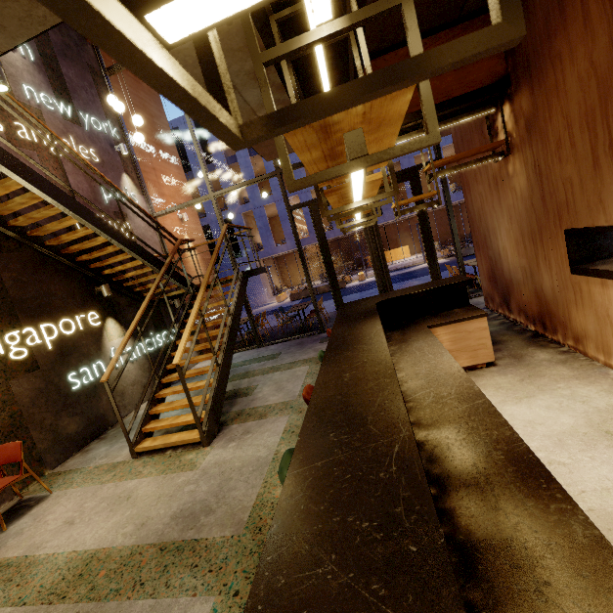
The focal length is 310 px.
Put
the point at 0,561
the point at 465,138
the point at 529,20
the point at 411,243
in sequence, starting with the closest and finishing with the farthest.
the point at 0,561, the point at 529,20, the point at 465,138, the point at 411,243

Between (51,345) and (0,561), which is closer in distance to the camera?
(0,561)

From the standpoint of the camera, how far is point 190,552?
2700 mm

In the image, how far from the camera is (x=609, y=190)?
3.02 metres

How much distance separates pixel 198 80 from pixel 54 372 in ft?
17.3

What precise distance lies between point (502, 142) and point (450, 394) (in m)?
3.88

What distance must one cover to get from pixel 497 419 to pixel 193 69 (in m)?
4.63

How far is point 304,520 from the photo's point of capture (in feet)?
3.88

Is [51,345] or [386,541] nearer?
[386,541]

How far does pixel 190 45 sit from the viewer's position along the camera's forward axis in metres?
3.28

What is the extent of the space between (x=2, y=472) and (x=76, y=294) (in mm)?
3230

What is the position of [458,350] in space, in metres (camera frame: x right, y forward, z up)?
(2.13, 4.40, -0.62)

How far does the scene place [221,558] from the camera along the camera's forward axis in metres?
2.55

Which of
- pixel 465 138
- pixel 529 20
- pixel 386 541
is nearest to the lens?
pixel 386 541

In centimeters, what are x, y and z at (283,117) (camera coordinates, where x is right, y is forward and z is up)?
(-4, 55, 33)

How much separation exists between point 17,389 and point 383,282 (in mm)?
7806

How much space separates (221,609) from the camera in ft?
7.07

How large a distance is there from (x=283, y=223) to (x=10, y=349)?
22126 mm

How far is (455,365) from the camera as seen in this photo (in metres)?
2.98

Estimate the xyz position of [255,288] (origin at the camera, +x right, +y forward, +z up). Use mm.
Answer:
(-4375, 26934, 1508)

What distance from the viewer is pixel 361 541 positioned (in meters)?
1.03

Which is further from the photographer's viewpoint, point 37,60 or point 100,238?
point 37,60

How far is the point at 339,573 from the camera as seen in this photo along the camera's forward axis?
951 mm
